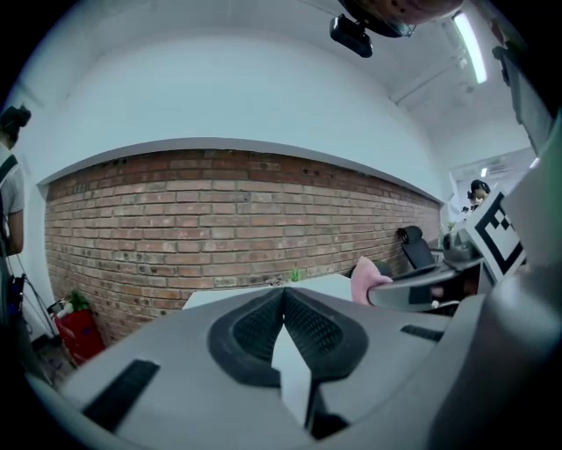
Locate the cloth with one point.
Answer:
(363, 280)

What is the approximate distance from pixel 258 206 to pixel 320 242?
400 millimetres

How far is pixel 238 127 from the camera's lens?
0.497 m

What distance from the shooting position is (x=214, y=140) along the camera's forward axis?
484 millimetres

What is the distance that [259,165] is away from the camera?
660 millimetres

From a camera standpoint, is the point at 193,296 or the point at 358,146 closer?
the point at 193,296

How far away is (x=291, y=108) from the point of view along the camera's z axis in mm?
588

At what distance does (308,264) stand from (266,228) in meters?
0.310

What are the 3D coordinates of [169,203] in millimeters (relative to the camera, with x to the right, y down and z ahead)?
(-539, -94, 522)

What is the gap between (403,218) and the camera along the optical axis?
3.419 ft

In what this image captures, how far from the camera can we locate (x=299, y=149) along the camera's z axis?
0.600 m

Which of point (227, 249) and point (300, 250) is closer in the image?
point (227, 249)

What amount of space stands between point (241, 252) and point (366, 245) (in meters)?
0.840

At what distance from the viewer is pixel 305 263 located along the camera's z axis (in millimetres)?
696

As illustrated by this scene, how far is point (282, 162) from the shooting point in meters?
0.699

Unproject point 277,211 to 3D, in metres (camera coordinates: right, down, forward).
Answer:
(-0.018, -0.059, 0.673)

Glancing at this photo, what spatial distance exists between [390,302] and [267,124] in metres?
0.728
